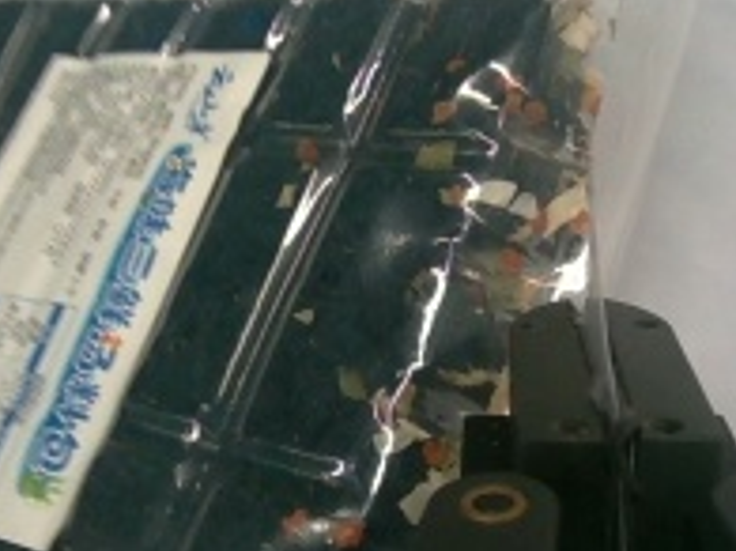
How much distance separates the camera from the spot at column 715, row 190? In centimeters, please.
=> About 13.8 cm.
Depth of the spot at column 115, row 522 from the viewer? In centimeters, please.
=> About 13.0 cm.
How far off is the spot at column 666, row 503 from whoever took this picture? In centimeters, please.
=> About 7.3 cm.
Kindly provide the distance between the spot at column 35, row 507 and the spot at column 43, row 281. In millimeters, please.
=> About 43 mm.
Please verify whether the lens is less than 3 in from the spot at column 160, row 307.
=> Nope.
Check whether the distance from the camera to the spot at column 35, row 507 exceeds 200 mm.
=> Nope.
